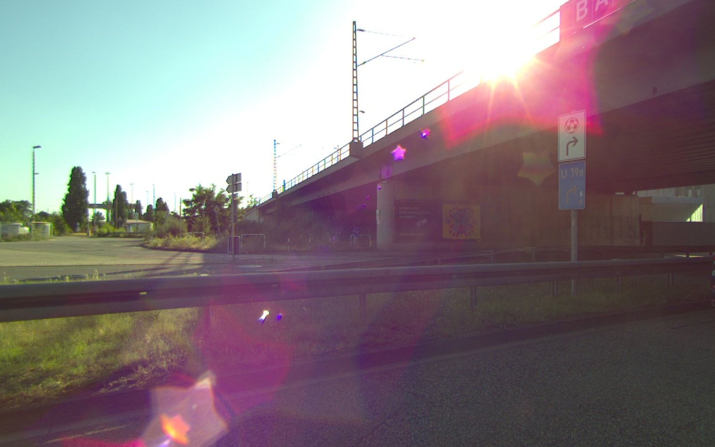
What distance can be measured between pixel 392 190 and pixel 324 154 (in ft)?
38.5

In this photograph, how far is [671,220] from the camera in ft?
152

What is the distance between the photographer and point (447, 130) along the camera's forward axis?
2337 cm

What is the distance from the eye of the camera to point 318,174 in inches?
1670

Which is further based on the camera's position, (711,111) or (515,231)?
(515,231)

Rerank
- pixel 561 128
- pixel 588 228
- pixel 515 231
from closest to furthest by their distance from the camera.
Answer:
pixel 561 128 → pixel 515 231 → pixel 588 228

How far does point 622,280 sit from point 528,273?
4.39 meters

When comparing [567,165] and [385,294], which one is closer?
[385,294]

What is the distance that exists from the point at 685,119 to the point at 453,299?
13402 millimetres

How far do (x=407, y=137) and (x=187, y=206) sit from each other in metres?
36.4

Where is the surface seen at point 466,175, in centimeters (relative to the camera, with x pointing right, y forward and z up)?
(790, 3241, 335)

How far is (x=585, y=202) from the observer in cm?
3963

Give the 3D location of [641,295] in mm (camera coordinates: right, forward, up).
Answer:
(5119, 8159, -1248)

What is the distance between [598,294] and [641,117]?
10.4m

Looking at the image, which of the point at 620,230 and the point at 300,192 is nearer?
the point at 620,230

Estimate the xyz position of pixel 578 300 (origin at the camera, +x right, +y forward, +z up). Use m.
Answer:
(3.76, 7.68, -1.25)

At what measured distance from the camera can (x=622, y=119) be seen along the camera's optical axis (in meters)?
15.6

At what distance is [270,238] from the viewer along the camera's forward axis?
28274 millimetres

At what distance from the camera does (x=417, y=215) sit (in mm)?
31814

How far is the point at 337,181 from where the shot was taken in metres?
44.1

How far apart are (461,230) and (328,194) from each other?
22077 millimetres

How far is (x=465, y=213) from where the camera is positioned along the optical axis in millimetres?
33676

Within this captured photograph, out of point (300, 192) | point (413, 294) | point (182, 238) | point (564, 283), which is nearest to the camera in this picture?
point (413, 294)
